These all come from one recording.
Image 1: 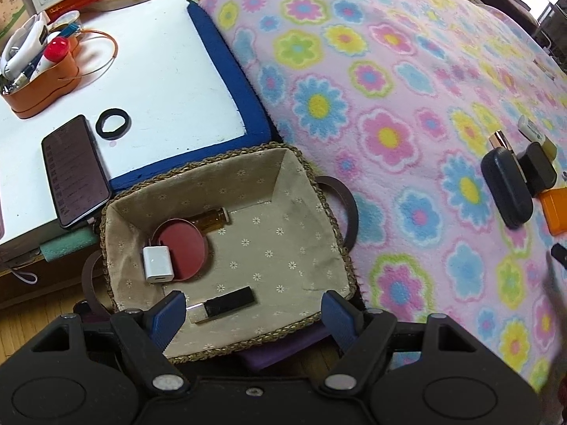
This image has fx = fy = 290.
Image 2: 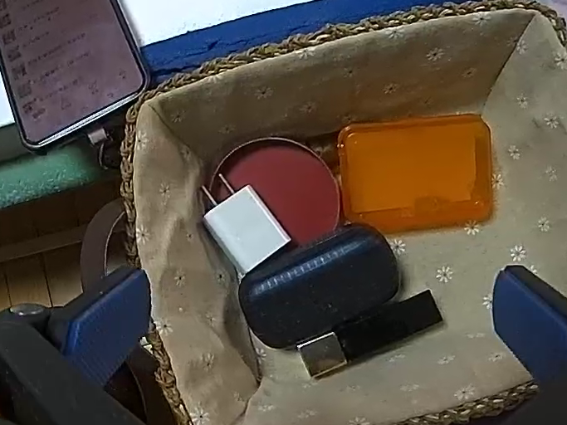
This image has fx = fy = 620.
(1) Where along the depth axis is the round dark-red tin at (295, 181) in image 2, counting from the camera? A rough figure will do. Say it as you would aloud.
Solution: thirty-five centimetres
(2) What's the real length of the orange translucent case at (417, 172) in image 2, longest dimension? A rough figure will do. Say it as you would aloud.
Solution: nine centimetres
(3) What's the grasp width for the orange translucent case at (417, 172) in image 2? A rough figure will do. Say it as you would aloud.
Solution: seven centimetres
